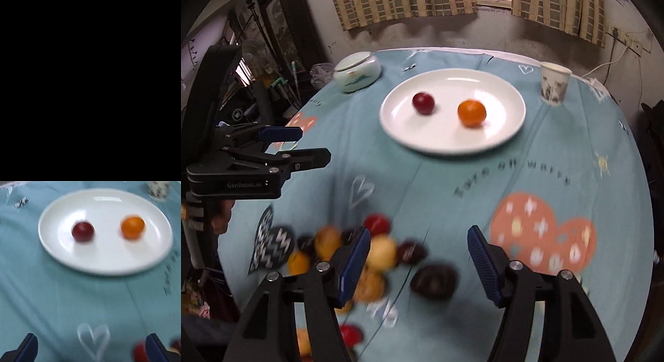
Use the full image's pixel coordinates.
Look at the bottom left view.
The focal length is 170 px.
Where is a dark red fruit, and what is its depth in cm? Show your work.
Pixel: (82, 231)
Endpoints: (71, 234), (94, 229)
Apparent size = √((94 − 71)² + (234 − 229)²) = 24 px
True size ≈ 3.9 cm
Depth = focal length × true size / apparent size = 170 × 3.9 / 24 = 27.6 cm
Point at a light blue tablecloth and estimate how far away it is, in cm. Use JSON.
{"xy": [35, 294], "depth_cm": 25.1}
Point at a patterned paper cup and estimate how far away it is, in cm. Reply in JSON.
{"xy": [159, 184], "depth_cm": 34.4}
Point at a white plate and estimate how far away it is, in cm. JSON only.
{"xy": [105, 261], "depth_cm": 28.0}
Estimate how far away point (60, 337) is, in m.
0.22
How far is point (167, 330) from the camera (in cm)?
22.2
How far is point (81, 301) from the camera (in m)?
0.25
